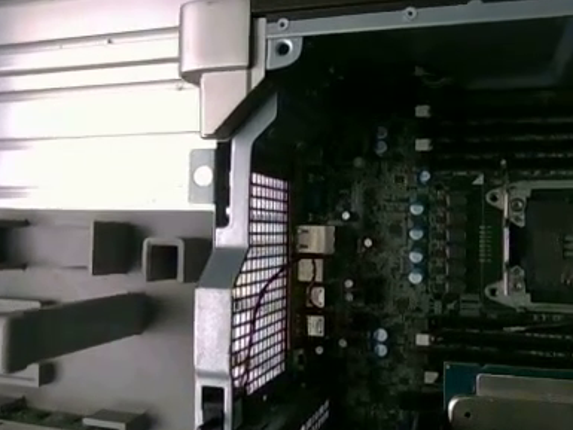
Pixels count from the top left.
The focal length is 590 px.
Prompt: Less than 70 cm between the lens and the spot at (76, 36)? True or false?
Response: True

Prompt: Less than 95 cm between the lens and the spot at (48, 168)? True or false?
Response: True

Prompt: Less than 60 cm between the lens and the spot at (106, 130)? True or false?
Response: True

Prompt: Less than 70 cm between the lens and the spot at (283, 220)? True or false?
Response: True

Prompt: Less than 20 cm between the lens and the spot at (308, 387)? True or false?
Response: False

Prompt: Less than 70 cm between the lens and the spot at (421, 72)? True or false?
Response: True

